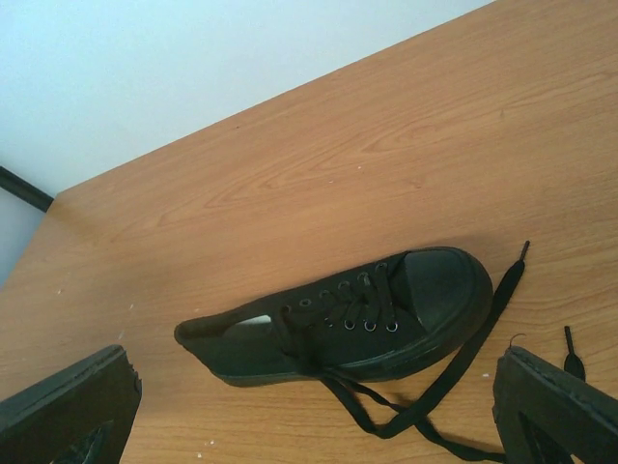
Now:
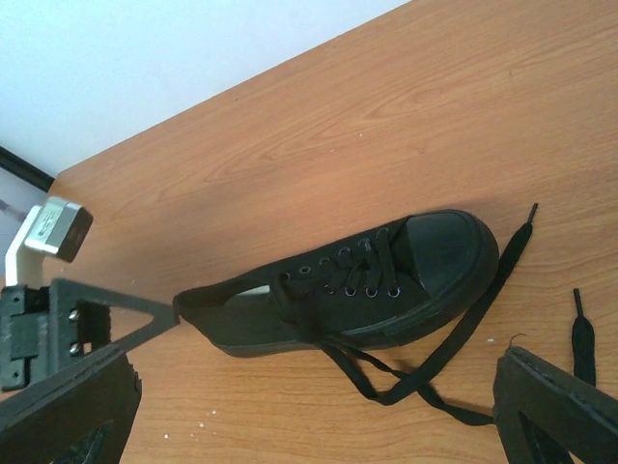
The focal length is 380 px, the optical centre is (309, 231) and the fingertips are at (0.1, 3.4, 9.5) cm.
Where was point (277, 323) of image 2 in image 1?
[277, 354]
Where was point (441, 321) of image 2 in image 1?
[438, 356]
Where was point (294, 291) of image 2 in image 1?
[295, 323]
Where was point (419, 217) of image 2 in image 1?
[416, 254]
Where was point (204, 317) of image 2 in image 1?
[204, 347]
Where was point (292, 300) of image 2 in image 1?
[292, 332]
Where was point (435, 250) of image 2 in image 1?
[431, 287]
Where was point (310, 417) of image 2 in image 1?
[309, 449]
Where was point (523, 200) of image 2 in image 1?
[515, 237]
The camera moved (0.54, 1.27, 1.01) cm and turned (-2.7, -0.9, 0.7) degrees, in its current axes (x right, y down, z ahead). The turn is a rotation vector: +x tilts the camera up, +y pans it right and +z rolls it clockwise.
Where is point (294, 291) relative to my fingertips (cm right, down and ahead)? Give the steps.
In image 1: (295, 323)
Lens distortion: small, but the parallax is too slight for a reliable depth
Depth ≈ 28.5 cm
Right of the camera = (x − centre x) × depth / focal length = (294 − 309) × 28.5 / 380 = -1.1 cm
Down from the camera = (y − centre y) × depth / focal length = (291 − 231) × 28.5 / 380 = 4.5 cm
From the fingertips = (right, down, depth) − fingertips = (-1.1, 4.5, 28.5) − (0.1, 3.4, 9.5) = (-1.2, 1.1, 19.0) cm
Between the fingers? no
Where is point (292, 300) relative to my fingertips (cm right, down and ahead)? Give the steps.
In image 1: (292, 332)
Lens distortion: small, but the parallax is too slight for a reliable depth
Depth ≈ 28.1 cm
Right of the camera = (x − centre x) × depth / focal length = (292 − 309) × 28.1 / 380 = -1.3 cm
Down from the camera = (y − centre y) × depth / focal length = (300 − 231) × 28.1 / 380 = 5.1 cm
From the fingertips = (right, down, depth) − fingertips = (-1.3, 5.1, 28.1) − (0.1, 3.4, 9.5) = (-1.4, 1.7, 18.6) cm
Between the fingers? no
